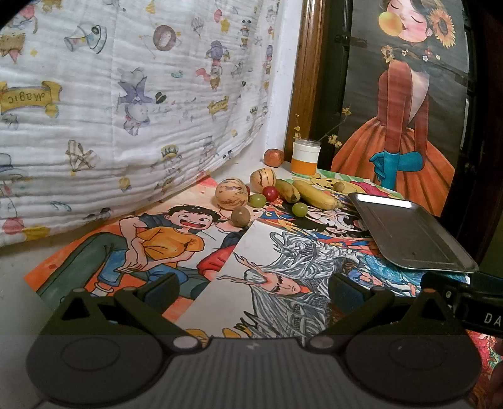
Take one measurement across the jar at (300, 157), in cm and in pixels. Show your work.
Actual size ≈ 7.5 cm
Edge pixels: (292, 156), (317, 159)
Apparent size = √((317 − 292)² + (159 − 156)²) = 25 px
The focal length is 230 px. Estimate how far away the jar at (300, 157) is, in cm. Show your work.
Distance from the camera = focal length × actual size / apparent size = 230 × 7.5 / 25 = 69.0 cm
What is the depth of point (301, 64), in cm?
64.9
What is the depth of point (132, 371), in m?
0.043
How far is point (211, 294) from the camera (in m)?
0.188
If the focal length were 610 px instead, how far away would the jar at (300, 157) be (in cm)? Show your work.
Distance from the camera = focal length × actual size / apparent size = 610 × 7.5 / 25 = 183.0 cm
